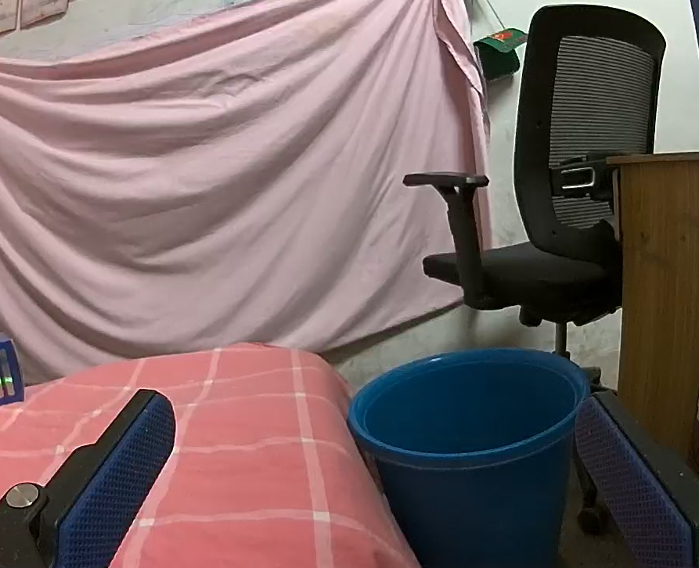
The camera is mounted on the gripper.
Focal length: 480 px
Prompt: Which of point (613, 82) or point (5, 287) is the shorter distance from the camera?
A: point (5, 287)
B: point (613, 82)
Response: B

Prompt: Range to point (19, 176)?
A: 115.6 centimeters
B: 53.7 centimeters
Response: A

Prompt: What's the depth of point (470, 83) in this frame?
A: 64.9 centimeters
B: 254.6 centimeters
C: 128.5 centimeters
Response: C

